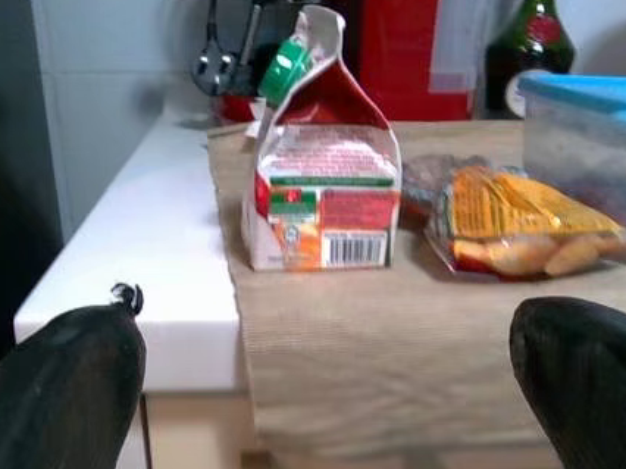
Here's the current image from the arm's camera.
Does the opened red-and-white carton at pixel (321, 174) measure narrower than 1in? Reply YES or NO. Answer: NO
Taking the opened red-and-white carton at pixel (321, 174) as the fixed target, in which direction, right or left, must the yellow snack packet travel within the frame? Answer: left
